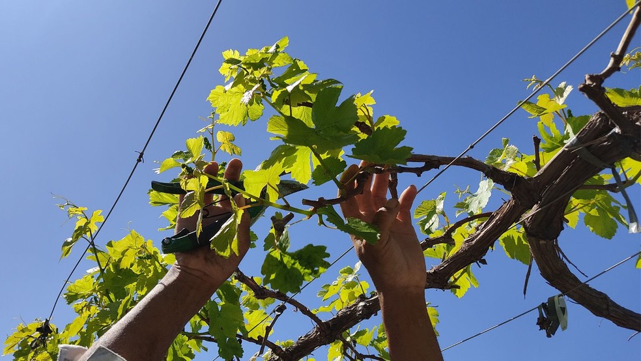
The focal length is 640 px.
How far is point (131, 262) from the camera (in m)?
1.323
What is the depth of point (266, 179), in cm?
77.9
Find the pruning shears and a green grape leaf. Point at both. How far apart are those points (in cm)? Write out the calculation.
Pruning shears: pixel (219, 219), depth ≈ 90.6 cm
Green grape leaf: pixel (294, 267), depth ≈ 78.2 cm
Difference across the image ≈ 12.3 cm
Depth difference = 90.6 - 78.2 = 12.4 cm
Distance = √(difference across the image² + depth difference²) = √(12.3² + 12.4²) = 17.5 cm
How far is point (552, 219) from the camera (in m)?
0.933
